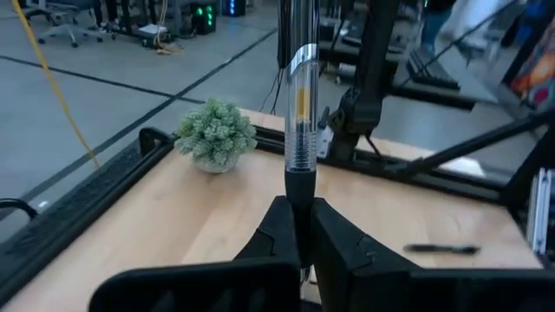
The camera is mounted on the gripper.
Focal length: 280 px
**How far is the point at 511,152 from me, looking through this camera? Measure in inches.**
~102.3 inches

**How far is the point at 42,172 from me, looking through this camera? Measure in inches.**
~65.9 inches

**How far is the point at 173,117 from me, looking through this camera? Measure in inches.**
~94.8 inches

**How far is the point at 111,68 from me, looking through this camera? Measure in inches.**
~121.1 inches

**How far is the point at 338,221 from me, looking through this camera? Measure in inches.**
~3.2 inches

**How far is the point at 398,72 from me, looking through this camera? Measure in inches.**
~41.3 inches

